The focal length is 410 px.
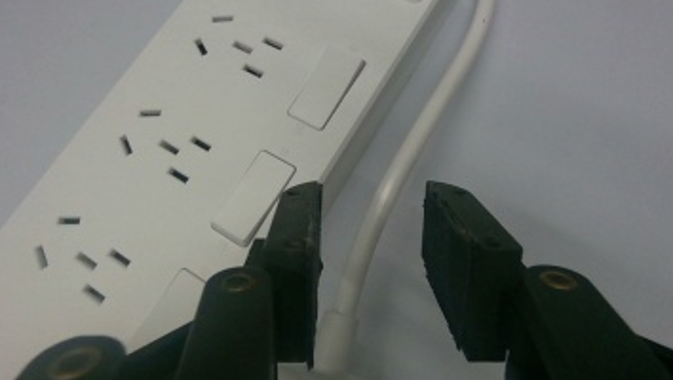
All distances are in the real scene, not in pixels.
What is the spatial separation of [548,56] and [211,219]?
0.14 metres

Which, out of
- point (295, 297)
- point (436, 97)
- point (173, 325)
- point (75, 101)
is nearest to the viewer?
point (295, 297)

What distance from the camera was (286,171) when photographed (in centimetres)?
12.9

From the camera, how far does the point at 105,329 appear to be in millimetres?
120

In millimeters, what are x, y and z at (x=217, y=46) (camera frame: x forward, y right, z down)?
(148, -43, -52)

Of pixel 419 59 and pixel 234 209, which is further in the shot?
pixel 419 59

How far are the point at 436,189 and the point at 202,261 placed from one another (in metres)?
0.07

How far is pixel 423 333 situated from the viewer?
0.13 m

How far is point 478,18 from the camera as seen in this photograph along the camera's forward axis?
158mm

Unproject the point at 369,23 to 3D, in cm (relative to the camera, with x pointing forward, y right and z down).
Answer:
(14.4, 1.2, -5.8)

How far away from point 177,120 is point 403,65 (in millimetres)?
81

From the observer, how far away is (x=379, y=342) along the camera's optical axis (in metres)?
0.13

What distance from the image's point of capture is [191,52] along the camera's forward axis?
5.87 inches

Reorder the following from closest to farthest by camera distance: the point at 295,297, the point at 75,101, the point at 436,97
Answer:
the point at 295,297 < the point at 436,97 < the point at 75,101

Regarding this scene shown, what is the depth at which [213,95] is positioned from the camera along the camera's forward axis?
14.2 centimetres

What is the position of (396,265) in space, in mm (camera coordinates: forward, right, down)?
(140, 20, 26)

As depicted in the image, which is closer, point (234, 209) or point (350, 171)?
point (234, 209)

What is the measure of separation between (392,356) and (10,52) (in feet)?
0.70

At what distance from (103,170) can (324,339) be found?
9.1cm

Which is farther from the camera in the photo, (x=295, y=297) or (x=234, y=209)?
(x=234, y=209)

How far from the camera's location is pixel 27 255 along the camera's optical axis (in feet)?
0.43

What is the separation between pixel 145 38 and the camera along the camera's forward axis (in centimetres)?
18.4

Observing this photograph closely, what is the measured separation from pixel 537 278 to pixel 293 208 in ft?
0.16
